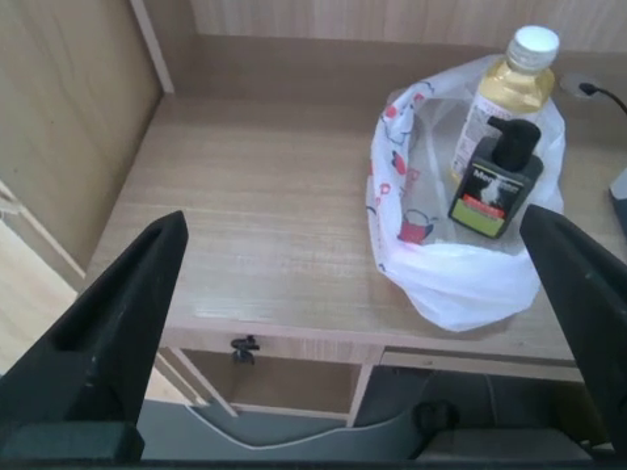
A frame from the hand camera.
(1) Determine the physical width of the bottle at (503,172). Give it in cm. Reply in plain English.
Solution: A gripper closing on the bottle at (503,172) needs an opening of about 6.2 cm.
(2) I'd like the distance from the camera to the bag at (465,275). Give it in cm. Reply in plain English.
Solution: Relative to the camera, the bag at (465,275) sits at a depth of 35.9 cm.
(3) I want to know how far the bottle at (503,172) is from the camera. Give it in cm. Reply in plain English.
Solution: Measured from the camera, the bottle at (503,172) is 39.7 cm away.
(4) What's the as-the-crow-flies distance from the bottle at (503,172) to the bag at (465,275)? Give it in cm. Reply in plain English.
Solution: distance from the bottle at (503,172) to the bag at (465,275) is roughly 11.0 cm
